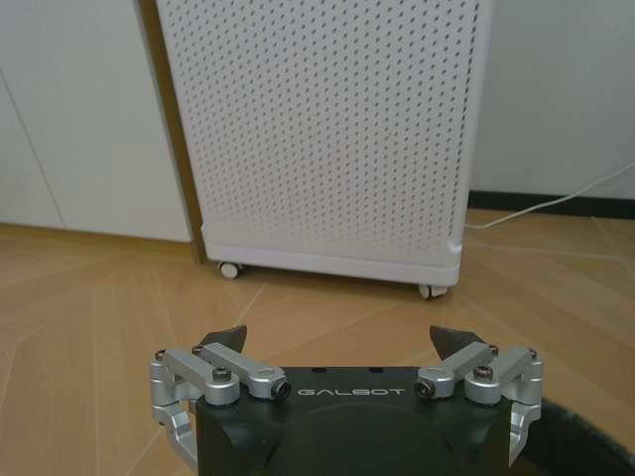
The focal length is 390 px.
Prompt: What depth does the camera see the tall white perforated appliance at [327, 129] at? Reply in plain English.
Response: The camera is 68.3 cm from the tall white perforated appliance at [327, 129].

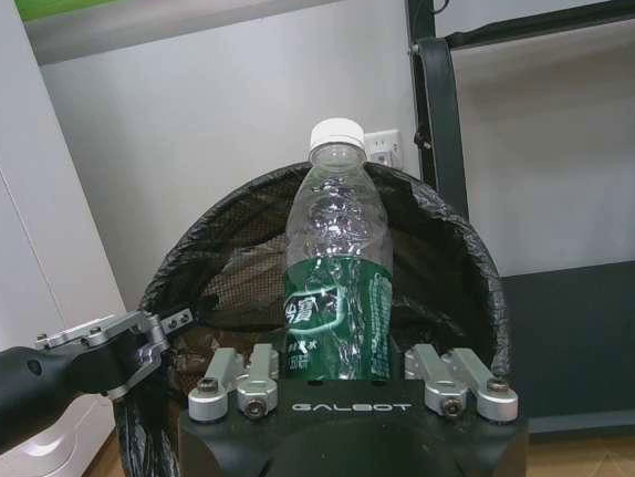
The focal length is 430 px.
Prompt: What depth does the camera see the spot at [146, 91] at? Reply in plain English.
Response: The camera is 92.9 cm from the spot at [146, 91].

